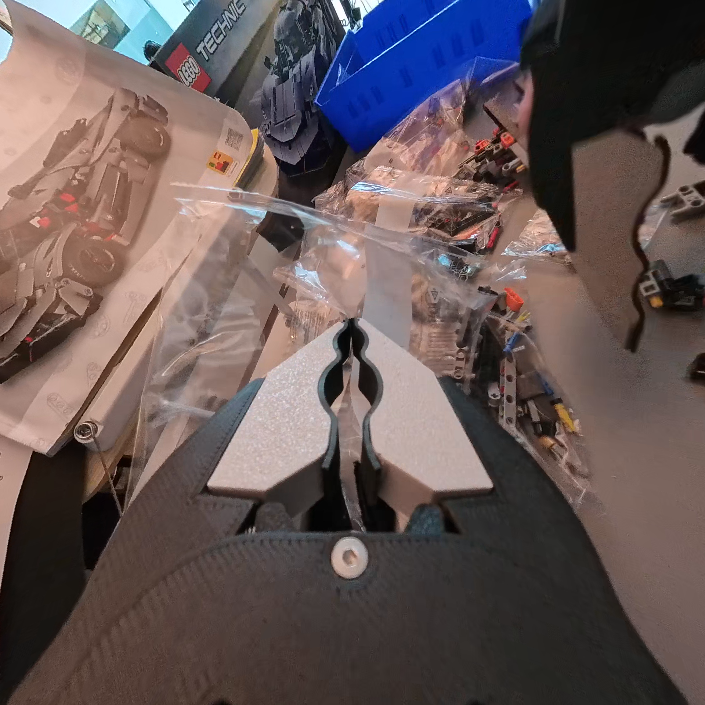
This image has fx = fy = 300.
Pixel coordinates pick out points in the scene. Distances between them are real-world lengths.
dist pixel (226, 694) to pixel (314, 288) ... 317 mm.
depth at pixel (322, 432) ... 76 mm.
pixel (226, 694) depth estimate ... 37 mm.
